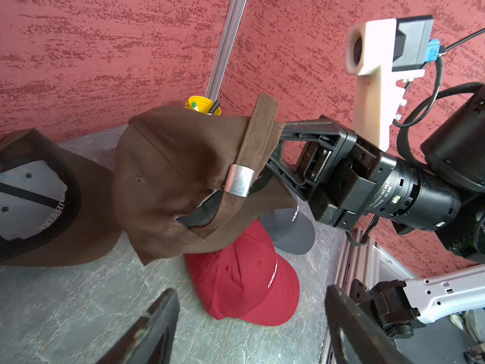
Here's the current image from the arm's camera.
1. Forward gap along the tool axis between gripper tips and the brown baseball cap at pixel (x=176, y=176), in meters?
~0.087 m
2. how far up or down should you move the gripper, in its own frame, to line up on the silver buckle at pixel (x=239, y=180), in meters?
Up: 0.023 m
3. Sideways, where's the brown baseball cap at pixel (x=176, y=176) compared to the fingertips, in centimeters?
Left: 6.1 cm
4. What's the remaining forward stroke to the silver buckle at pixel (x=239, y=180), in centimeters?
~6.7 cm
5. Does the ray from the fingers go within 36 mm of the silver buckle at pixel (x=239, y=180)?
Yes
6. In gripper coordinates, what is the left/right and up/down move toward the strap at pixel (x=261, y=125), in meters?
Right: 0.007 m, up: 0.053 m
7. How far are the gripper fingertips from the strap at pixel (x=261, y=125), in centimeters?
~10.6 cm
